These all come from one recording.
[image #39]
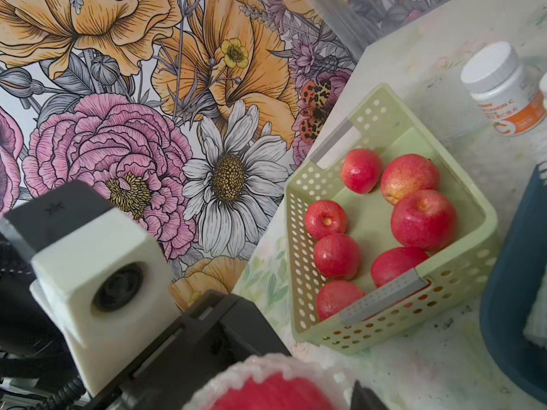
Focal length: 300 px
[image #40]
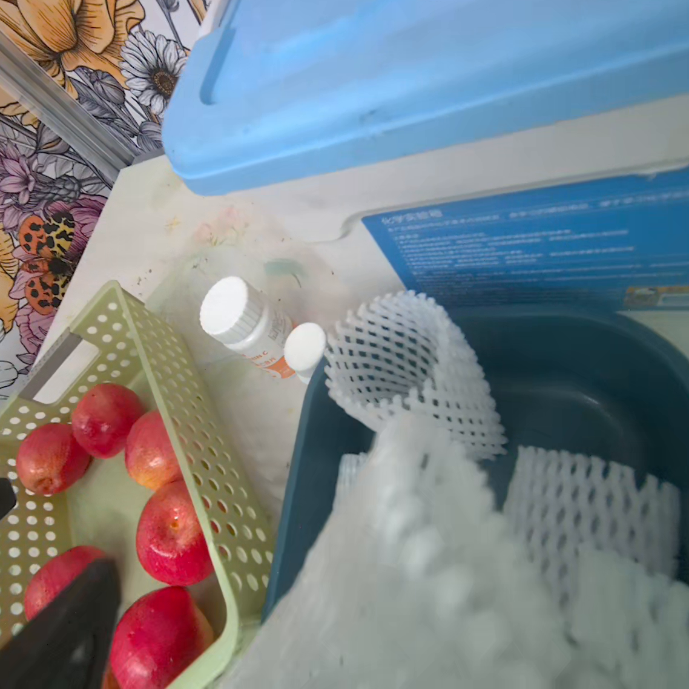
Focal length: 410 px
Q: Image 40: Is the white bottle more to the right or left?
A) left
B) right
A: A
